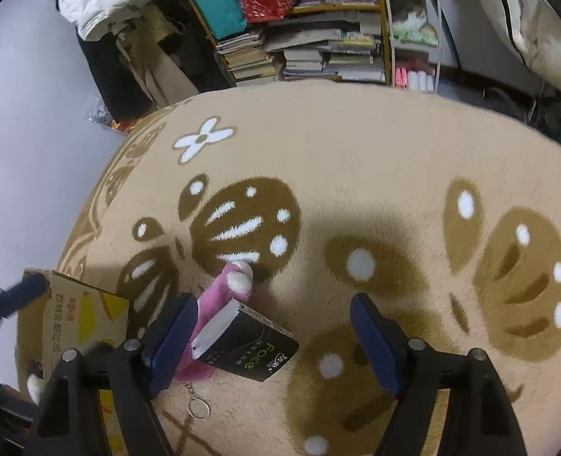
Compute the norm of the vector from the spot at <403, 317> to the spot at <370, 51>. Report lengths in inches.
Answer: 37.0
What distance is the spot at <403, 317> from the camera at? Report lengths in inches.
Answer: 6.2
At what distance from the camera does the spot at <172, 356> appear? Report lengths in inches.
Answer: 3.1
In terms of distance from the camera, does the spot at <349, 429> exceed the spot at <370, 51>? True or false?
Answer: False.
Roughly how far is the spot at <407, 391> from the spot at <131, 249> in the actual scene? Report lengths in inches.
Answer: 12.3
